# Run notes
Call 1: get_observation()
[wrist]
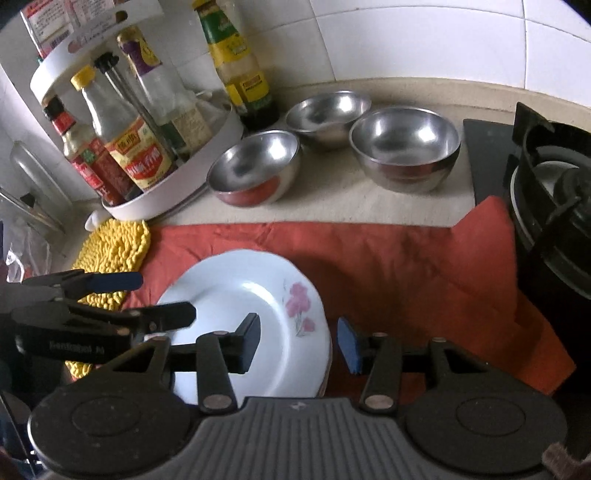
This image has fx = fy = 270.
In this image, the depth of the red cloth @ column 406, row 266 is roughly 21.3 cm.
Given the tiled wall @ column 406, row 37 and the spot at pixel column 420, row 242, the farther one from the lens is the tiled wall @ column 406, row 37.
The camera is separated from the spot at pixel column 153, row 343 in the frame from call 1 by 8.1 cm.
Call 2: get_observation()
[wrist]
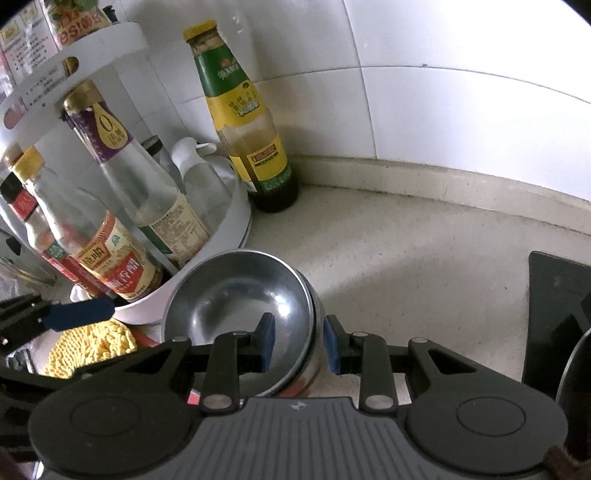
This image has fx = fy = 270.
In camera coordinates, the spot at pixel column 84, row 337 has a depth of 32.1 cm.
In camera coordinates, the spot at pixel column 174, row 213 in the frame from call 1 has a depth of 38.4 cm.
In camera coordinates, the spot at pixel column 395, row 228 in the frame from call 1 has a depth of 23.7 cm.
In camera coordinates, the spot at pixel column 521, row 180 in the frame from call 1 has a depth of 18.8 cm.
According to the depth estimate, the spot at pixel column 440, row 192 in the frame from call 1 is 25.1 cm from the camera.
